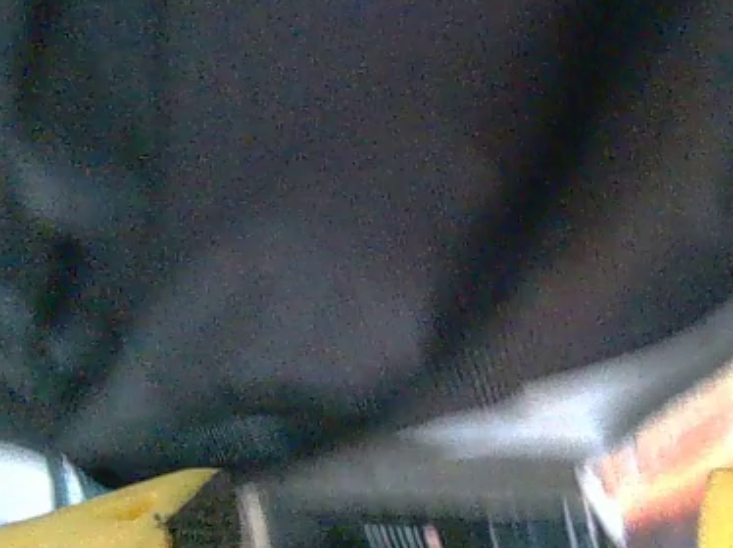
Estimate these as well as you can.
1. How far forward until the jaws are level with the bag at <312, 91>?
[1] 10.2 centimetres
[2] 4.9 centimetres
1
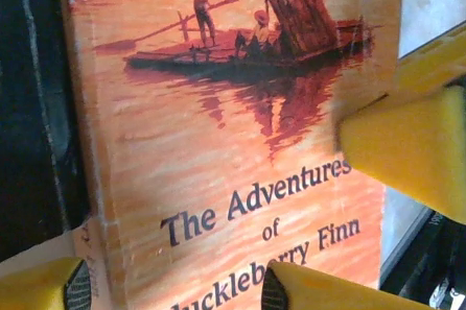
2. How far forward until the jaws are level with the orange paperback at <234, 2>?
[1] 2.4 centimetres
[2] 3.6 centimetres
2
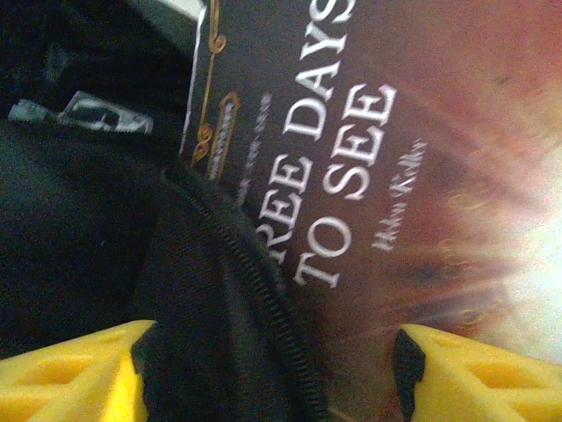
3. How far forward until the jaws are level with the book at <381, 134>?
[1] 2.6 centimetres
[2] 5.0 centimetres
1
